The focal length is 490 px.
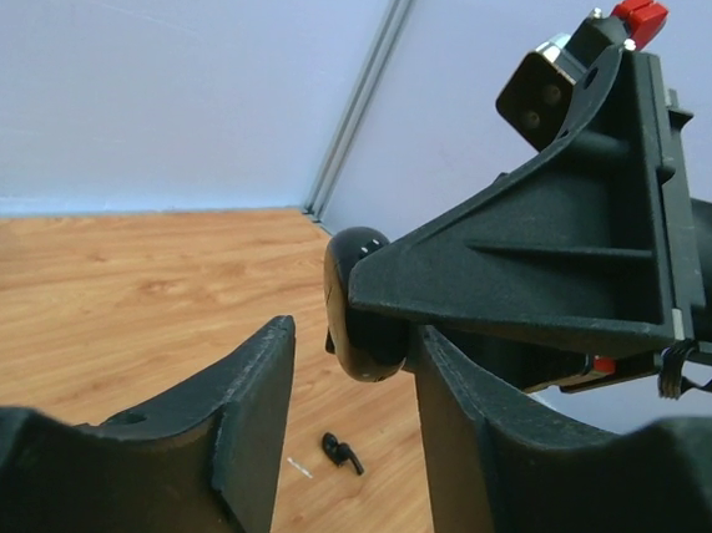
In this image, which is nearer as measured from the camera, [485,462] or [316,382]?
[485,462]

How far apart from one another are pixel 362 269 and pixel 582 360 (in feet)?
0.270

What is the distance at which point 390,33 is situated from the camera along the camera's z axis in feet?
2.691

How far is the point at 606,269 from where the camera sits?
0.440 ft

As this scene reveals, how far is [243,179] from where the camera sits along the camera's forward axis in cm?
79.9

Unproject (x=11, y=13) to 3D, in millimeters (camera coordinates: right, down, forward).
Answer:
(-324, -239, 455)

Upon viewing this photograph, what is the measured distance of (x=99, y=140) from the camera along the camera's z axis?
58.4cm

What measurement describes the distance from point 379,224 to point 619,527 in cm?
86.5

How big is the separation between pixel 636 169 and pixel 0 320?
0.472m

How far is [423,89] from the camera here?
0.815m

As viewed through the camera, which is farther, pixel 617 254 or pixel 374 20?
pixel 374 20

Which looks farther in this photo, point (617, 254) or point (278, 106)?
point (278, 106)

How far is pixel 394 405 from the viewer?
20.88 inches

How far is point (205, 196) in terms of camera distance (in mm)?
759

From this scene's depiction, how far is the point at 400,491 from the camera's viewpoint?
43.1 centimetres

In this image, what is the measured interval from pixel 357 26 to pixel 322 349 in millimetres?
531

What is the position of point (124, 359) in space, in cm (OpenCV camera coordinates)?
(-20.6, 8.2, 42.8)
